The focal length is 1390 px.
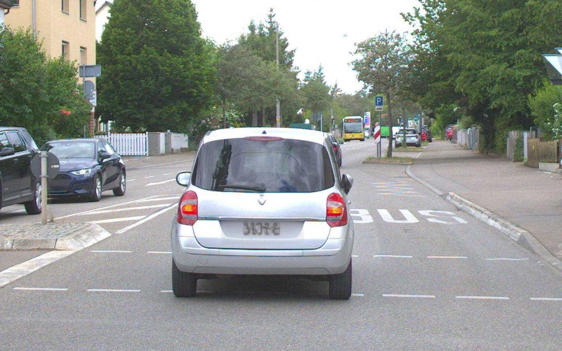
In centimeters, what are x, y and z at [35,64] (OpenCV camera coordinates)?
(-901, -404, 5122)

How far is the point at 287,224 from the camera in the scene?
11.9 metres

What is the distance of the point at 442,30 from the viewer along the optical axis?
58.2m

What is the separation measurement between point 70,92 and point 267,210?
41.7 m

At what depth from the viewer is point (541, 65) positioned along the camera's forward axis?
54.8m

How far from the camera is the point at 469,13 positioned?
62.0m

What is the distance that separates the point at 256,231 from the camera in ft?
39.0

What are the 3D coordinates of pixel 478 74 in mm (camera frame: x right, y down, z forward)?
(8007, -4097, 56394)

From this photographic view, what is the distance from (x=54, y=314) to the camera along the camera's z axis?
38.8 ft

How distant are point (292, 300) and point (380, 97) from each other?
4784 centimetres

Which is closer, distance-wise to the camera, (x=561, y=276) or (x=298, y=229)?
(x=298, y=229)

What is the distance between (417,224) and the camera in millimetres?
23178

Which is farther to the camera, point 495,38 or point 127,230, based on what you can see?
point 495,38

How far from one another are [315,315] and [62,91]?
42.4 m

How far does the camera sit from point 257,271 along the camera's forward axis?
11833 millimetres

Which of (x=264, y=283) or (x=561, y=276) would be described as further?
(x=561, y=276)

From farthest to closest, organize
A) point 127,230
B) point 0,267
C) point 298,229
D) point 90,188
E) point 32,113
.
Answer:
point 32,113 → point 90,188 → point 127,230 → point 0,267 → point 298,229

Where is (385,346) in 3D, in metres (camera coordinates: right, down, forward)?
(0.77, 1.25, 10.31)

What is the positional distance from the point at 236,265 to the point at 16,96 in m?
40.4

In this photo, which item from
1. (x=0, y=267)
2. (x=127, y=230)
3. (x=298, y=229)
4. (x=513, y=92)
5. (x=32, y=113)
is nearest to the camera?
(x=298, y=229)

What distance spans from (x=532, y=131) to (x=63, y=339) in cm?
4523

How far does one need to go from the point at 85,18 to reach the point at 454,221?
47955mm

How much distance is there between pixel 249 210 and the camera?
39.0 ft
